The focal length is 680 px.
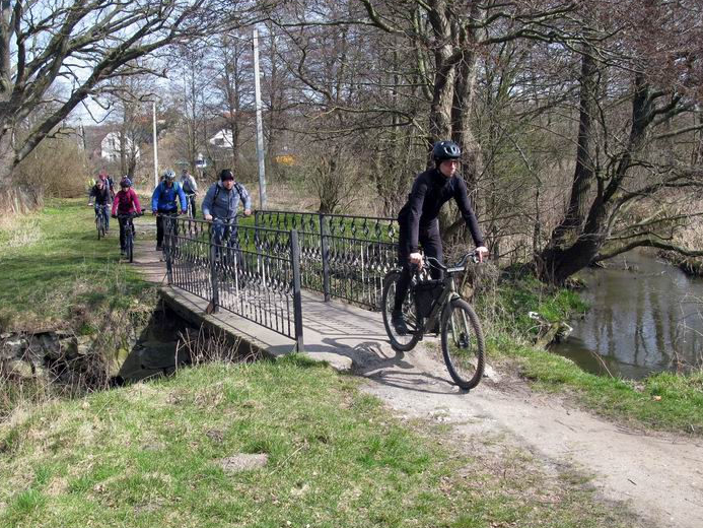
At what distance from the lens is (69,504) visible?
3.88m

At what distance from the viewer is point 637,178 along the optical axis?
1343 centimetres

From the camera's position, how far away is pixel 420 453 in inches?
186

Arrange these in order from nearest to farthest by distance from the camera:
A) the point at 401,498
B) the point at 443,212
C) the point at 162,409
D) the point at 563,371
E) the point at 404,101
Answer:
1. the point at 401,498
2. the point at 162,409
3. the point at 563,371
4. the point at 443,212
5. the point at 404,101

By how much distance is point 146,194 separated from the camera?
128 feet

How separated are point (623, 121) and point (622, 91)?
1011 mm

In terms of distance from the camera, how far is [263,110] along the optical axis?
15.5m

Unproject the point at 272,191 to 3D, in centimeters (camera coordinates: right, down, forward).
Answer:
(-325, -297, 2804)

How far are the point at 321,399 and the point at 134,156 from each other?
44629mm

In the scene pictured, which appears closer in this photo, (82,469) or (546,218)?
(82,469)

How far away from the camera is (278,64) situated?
16970 millimetres

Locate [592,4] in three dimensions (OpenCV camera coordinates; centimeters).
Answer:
(324, -348, 933)

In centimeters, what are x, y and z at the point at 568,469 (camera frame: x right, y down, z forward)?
(141, 134, 446)

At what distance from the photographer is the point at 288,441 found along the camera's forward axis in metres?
4.85

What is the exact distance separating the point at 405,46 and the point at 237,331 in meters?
6.39

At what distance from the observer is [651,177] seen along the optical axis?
1275cm

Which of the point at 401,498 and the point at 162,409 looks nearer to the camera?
the point at 401,498

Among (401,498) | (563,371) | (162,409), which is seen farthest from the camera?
(563,371)

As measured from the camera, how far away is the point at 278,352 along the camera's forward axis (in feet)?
23.2

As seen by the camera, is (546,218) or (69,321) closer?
(69,321)

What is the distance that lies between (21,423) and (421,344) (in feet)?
13.0

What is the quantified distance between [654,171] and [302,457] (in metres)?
10.0

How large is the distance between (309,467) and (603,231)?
10856mm
